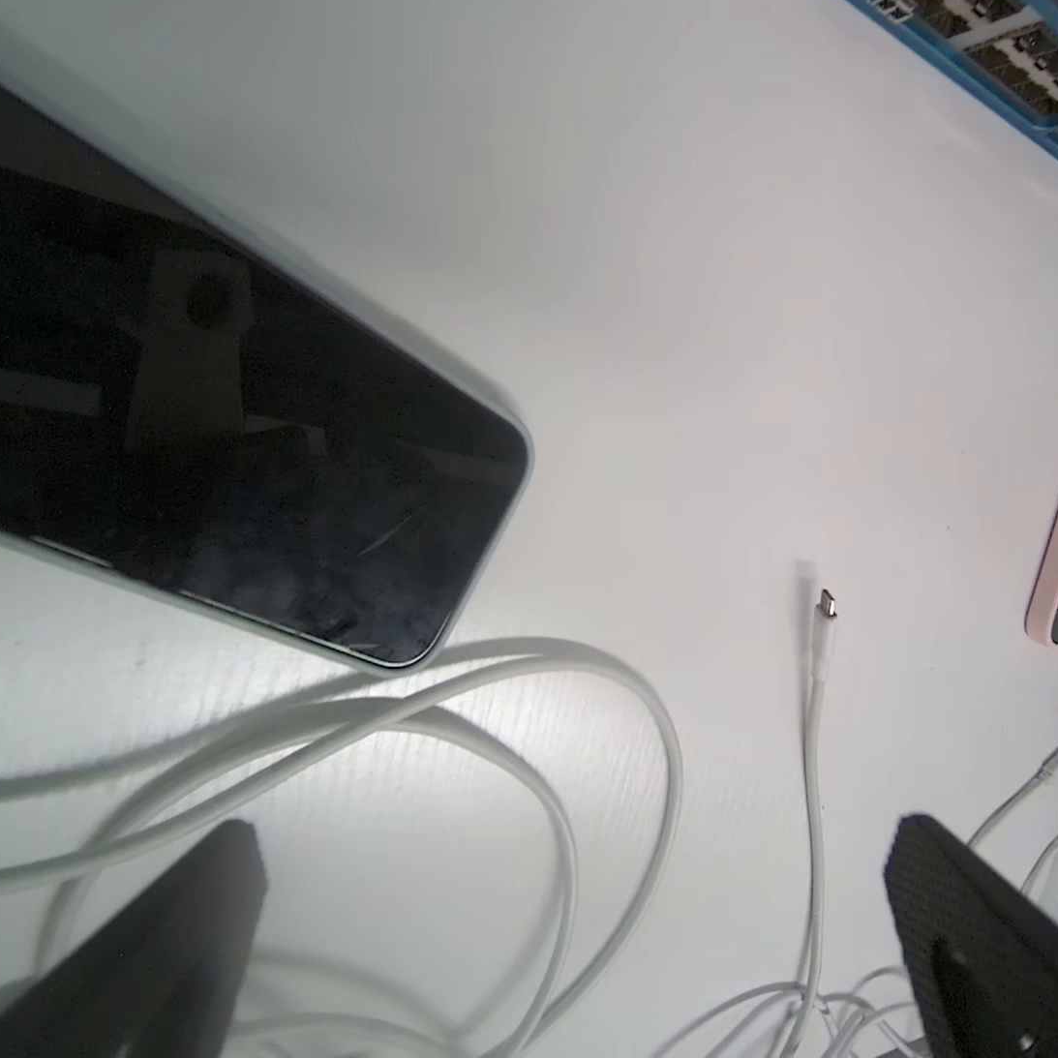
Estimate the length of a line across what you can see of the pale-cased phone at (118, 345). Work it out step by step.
Physical span ≈ 7.1 cm
Endpoints: (19, 539), (190, 207)
Span in the image = √((190 − 19)² + (539 − 207)²) = 373 px
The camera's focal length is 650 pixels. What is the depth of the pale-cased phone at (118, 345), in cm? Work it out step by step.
Distance from the camera = focal length × physical span ÷ span in the image = 650 × 7.1 ÷ 373 = 12.4 cm
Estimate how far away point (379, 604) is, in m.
0.166
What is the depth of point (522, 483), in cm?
17.8
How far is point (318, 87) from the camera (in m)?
0.145
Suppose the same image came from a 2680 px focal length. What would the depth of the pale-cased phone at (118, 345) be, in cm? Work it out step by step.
Distance from the camera = focal length × physical span ÷ span in the image = 2680 × 7.1 ÷ 373 = 51.0 cm
